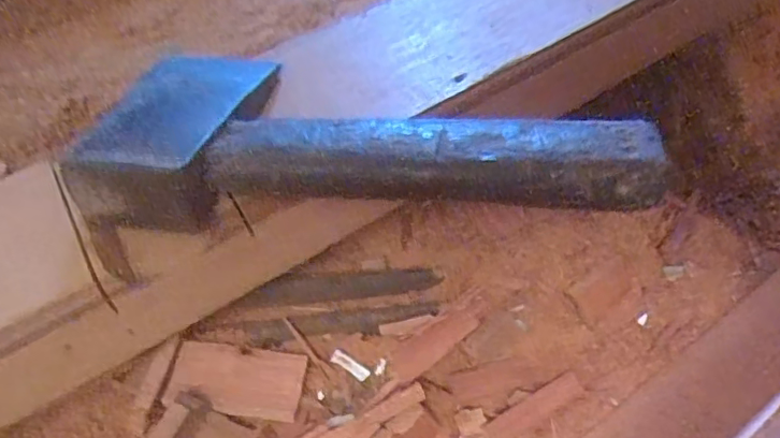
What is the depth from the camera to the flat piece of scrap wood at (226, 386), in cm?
28.6
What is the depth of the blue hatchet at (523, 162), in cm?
24.9
